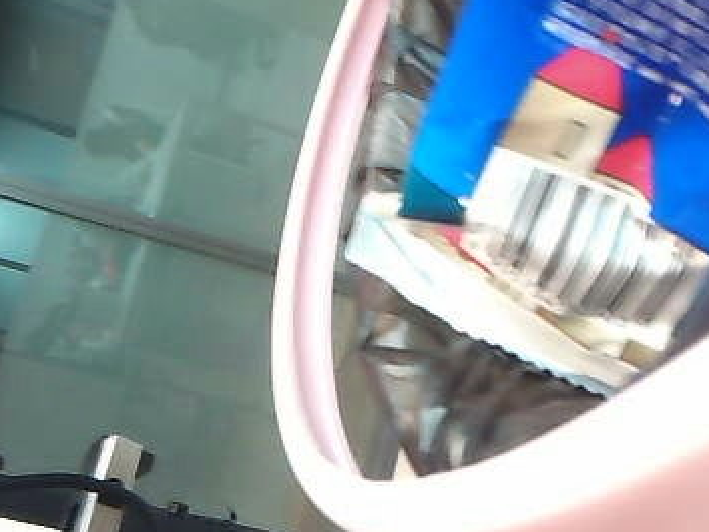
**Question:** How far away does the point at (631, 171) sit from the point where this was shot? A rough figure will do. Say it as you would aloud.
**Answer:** fourteen centimetres

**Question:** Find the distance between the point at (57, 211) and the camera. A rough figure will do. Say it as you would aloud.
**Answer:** two hundred fifty-five centimetres

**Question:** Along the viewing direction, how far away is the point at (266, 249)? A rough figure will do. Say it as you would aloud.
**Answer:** two hundred sixty-nine centimetres

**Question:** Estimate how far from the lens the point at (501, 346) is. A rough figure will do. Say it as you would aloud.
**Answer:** seventeen centimetres

